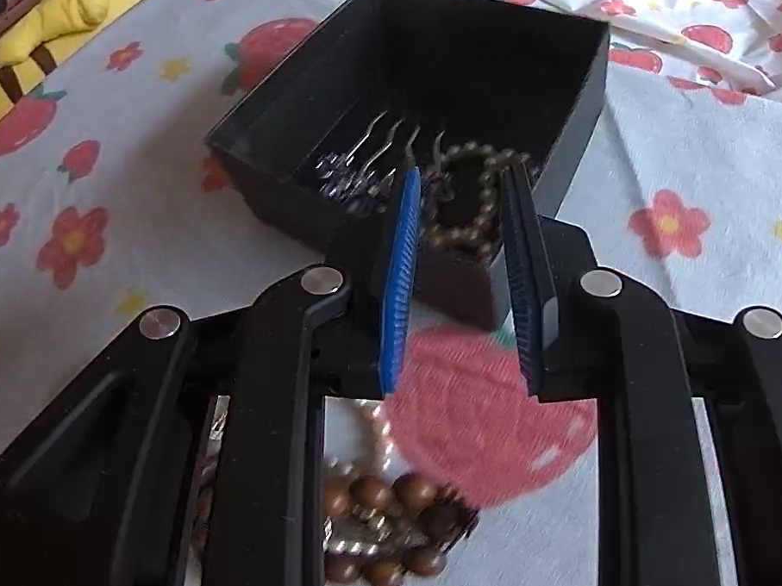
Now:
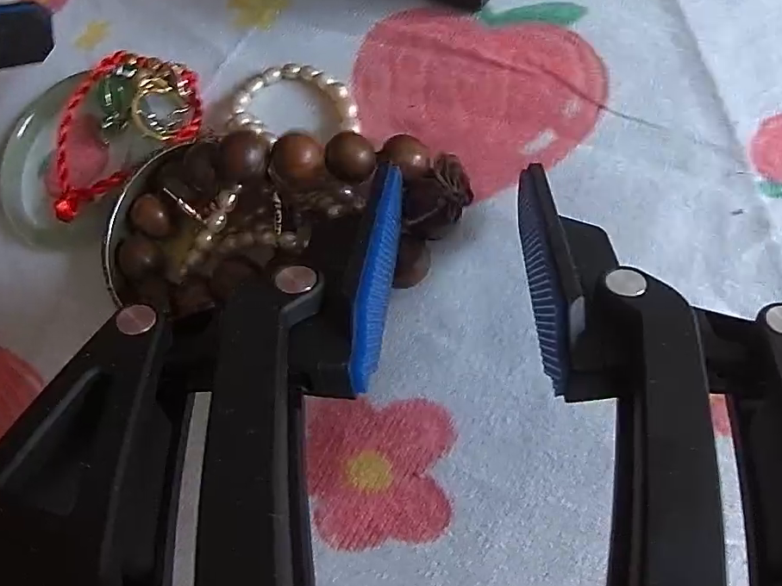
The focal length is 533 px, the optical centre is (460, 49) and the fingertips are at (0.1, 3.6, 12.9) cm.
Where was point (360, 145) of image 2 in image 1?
[379, 485]
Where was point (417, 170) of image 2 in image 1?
[432, 499]
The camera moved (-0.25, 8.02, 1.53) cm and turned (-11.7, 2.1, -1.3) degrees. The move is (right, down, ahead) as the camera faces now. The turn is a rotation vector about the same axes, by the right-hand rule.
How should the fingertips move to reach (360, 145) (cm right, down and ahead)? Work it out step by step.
In image 1: (379, 485)
Lens distortion: too large to triangulate
Estimated depth ~ 12.9 cm
Right of the camera = (x - centre x) * depth / focal length = (360 - 460) * 12.9 / 533 = -2.4 cm
Down from the camera = (y - centre y) * depth / focal length = (145 - 49) * 12.9 / 533 = 2.3 cm
Offset = (right, down, depth) - fingertips = (-2.4, 2.3, 12.9) - (0.1, 3.6, 12.9) = (-2.5, -1.3, 0.0) cm
Would closing now pinch that exact spot? maybe
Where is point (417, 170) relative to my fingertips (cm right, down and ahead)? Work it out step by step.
In image 1: (432, 499)
Lens distortion: too large to triangulate
Estimated depth ~ 13.0 cm
Right of the camera = (x - centre x) * depth / focal length = (417 - 460) * 13.0 / 533 = -1.0 cm
Down from the camera = (y - centre y) * depth / focal length = (170 - 49) * 13.0 / 533 = 3.0 cm
Offset = (right, down, depth) - fingertips = (-1.0, 3.0, 13.0) - (0.1, 3.6, 12.9) = (-1.1, -0.6, 0.1) cm
Would closing now pinch that exact spot? yes
